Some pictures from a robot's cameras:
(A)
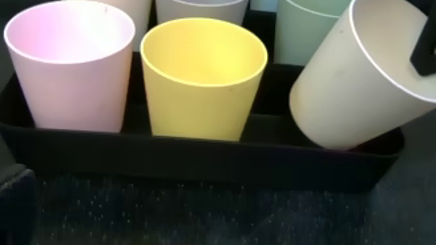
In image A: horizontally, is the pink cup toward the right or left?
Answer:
left
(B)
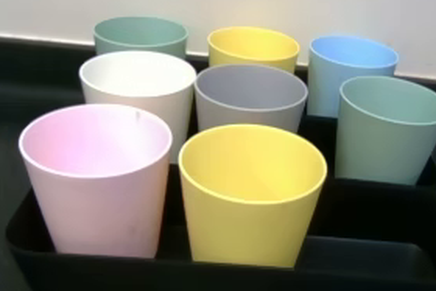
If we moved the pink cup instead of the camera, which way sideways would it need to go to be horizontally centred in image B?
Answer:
right
